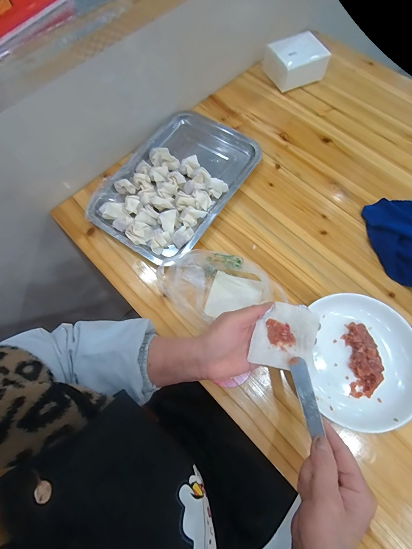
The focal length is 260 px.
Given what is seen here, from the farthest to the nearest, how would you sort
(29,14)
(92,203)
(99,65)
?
(92,203) > (99,65) > (29,14)

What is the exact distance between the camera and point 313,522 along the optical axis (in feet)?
0.76

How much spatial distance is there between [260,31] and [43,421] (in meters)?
0.76

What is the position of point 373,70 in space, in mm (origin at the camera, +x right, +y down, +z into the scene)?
(378, -461, 578)

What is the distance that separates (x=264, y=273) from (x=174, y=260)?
14.0cm

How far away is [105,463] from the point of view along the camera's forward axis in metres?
0.20

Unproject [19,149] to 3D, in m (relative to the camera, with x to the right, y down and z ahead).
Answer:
(-0.266, -0.178, 0.366)

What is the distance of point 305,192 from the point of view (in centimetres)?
47.3

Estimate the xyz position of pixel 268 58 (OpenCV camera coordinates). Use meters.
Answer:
(0.132, -0.453, 0.538)

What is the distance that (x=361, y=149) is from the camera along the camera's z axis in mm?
504

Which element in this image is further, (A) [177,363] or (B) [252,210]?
(B) [252,210]

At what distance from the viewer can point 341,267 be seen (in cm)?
42.4

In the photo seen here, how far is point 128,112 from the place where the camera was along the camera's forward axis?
451mm

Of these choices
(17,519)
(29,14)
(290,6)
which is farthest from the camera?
(290,6)

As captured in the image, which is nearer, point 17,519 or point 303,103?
point 17,519

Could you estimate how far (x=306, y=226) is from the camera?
45.1cm

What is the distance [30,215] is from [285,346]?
0.47 m

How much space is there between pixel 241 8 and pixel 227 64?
8.9cm

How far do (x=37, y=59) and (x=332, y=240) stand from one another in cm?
48.6

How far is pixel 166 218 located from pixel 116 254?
106 mm

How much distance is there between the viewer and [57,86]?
346 mm

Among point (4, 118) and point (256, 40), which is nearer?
point (4, 118)

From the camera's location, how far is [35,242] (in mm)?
492
